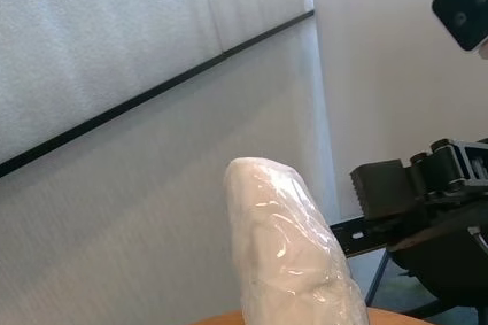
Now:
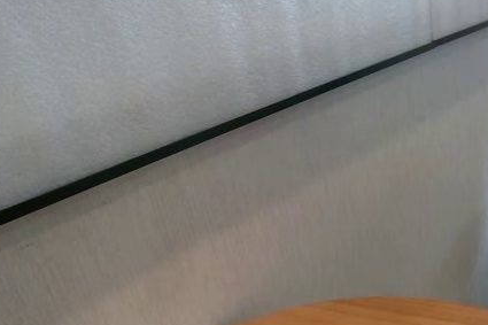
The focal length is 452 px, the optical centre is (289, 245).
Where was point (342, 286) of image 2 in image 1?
[186, 311]
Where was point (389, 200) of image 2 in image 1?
[216, 213]
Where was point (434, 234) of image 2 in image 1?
hidden
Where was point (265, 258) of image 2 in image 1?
[89, 305]
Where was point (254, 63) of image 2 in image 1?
[21, 94]
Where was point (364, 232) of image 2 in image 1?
[196, 251]
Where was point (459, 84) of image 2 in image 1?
[260, 90]
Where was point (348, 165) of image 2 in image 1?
[163, 187]
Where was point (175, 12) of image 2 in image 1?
out of view
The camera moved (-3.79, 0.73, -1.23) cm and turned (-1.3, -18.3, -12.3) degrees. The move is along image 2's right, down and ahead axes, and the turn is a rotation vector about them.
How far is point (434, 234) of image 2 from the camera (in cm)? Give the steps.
Same point in image 1: hidden, so can't triangulate
Estimated depth: about 95.1 cm
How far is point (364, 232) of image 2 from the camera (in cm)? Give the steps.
Same point in image 1: (196, 251)
Lens distortion: small
Without the rotation = (196, 251) rotated by (1.3, 18.3, 12.3) degrees = (343, 236)
Parallax in x = 343 - 364 = -21 px
Pixels from centre = 343 - 289 = 54 px
Depth = (focal length * move right - pixels from centre * move ahead) / parallax = (452 * (-3.79) - 54 * (-1.23)) / (-21) = (-1713.08 - (-66.42)) / (-21) = -1646.66 / (-21) = 78.4 cm
